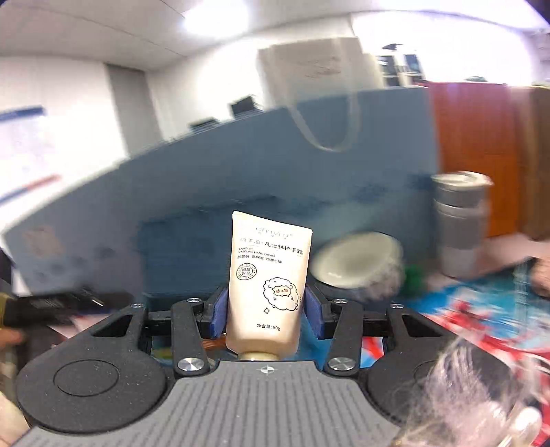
Depth reading at the spot at pixel (439, 226), in centimeters?
30.4 cm.
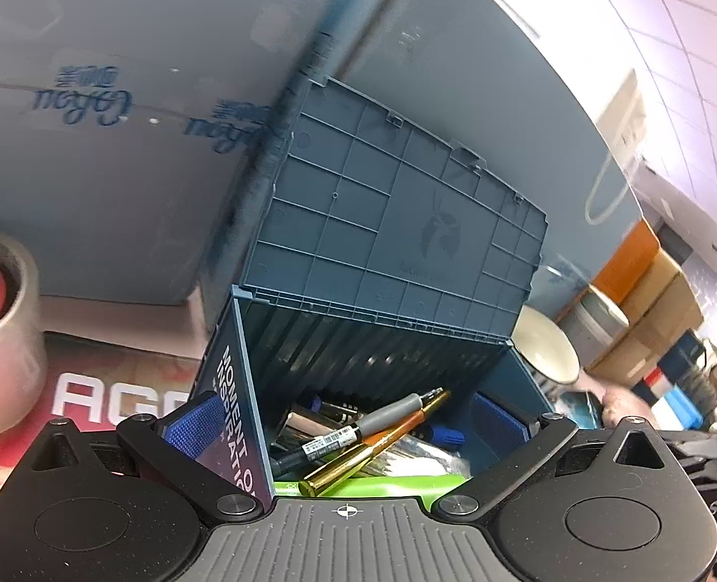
Depth reading at the spot at pixel (630, 376), in centimeters?
67.8 cm.
